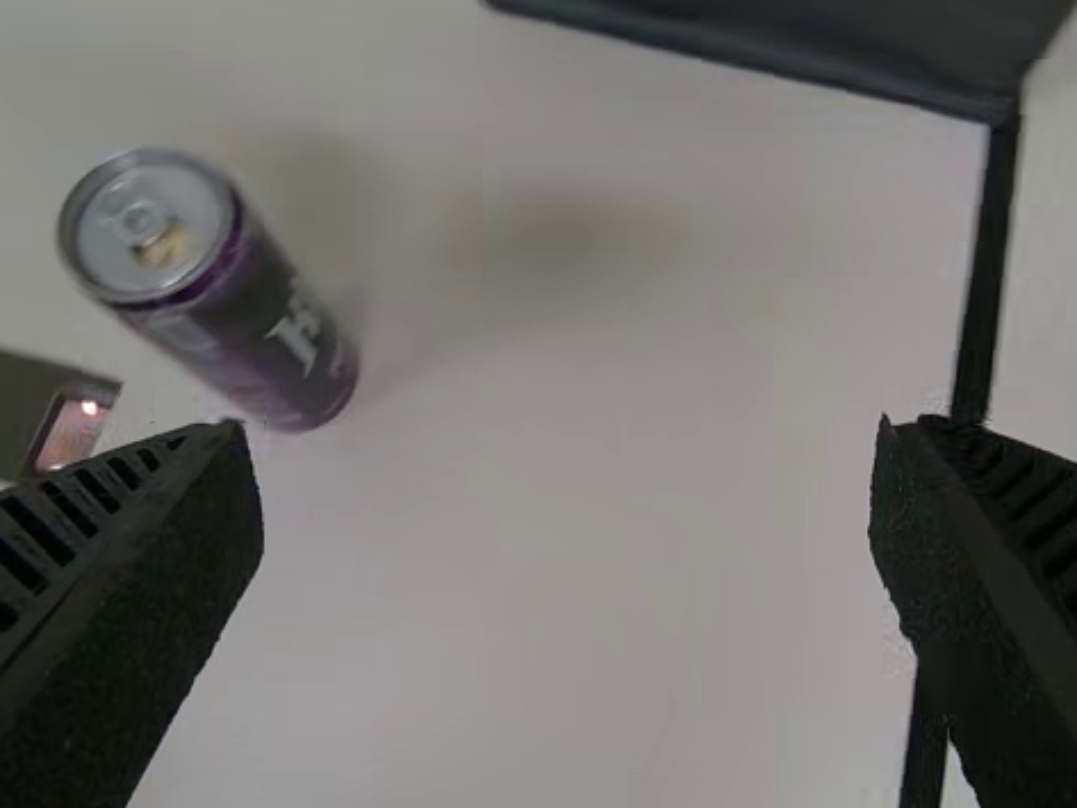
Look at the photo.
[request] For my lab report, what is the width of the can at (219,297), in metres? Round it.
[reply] 0.05 metres
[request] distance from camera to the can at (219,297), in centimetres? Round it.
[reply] 29 centimetres
